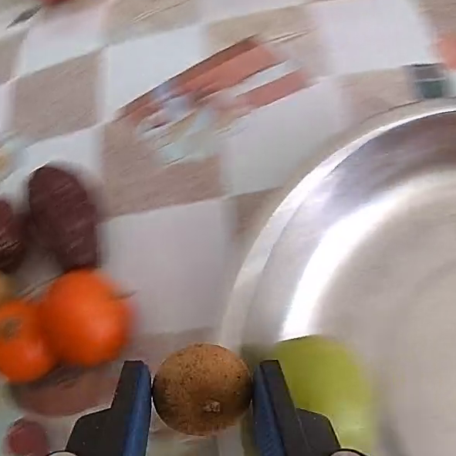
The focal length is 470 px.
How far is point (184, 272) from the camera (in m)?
0.208
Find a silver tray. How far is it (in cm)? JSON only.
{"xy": [444, 236], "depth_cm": 18.4}
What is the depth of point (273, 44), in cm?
24.5
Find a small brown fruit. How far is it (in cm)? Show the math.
Location: (200, 390)
Opposite edges: (201, 343), (201, 435)
Span in the image = 435 − 343 = 92 px
Actual span ≈ 2.5 cm
Depth = focal length × actual span ÷ span in the image = 470 × 2.5 ÷ 92 = 12.8 cm
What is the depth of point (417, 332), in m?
0.172
